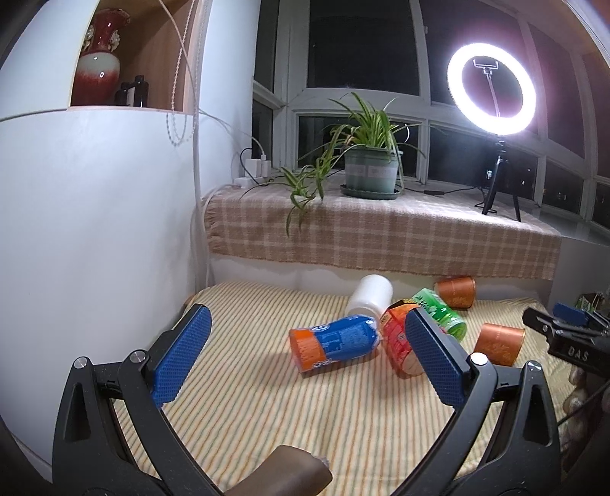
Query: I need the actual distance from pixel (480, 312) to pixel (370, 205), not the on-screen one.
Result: 0.35 metres
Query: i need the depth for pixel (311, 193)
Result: 0.42 metres
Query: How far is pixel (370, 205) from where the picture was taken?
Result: 0.44 metres
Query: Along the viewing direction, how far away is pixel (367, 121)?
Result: 0.48 metres
